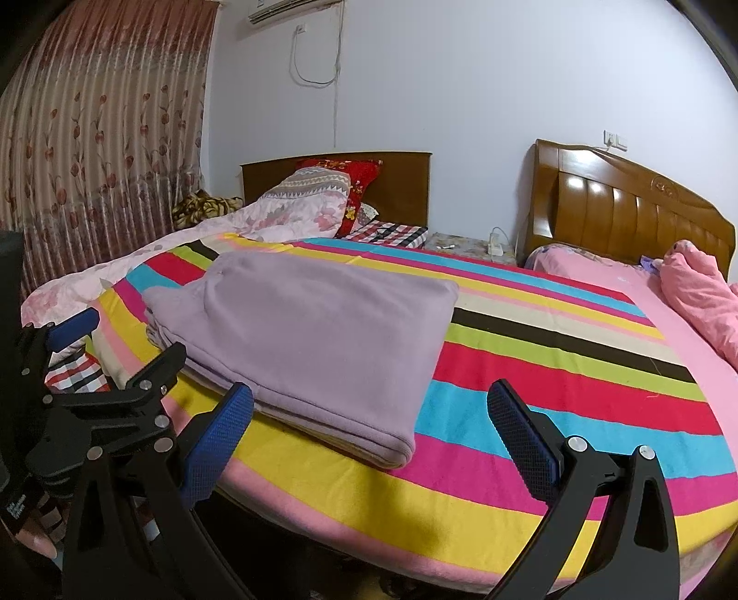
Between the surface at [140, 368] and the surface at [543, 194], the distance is 1.71 m.
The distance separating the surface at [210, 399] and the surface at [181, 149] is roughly 2.55 m.
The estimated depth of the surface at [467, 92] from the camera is 1.25 m.
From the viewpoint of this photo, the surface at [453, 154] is 1.45 m away.
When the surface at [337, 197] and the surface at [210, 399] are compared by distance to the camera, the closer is the surface at [210, 399].
